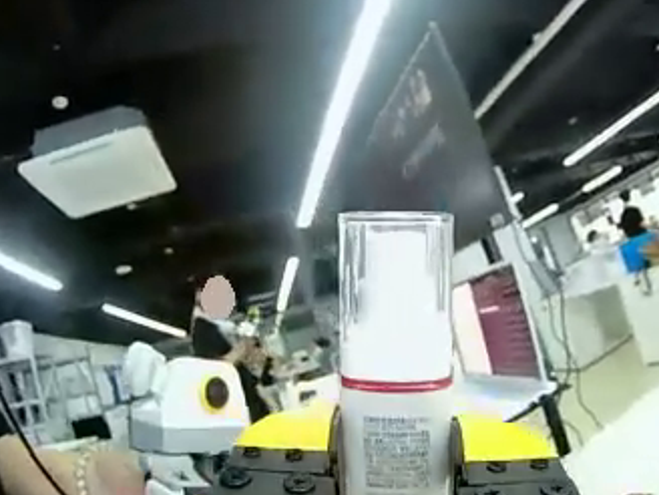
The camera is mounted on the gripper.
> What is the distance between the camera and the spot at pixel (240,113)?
9.8 ft
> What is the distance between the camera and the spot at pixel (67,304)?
17.8 ft
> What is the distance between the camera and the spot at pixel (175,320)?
19.7 ft
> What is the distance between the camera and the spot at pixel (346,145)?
12.9 ft
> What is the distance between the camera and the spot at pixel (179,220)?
14.0 ft
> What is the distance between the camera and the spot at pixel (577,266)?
10.8 ft
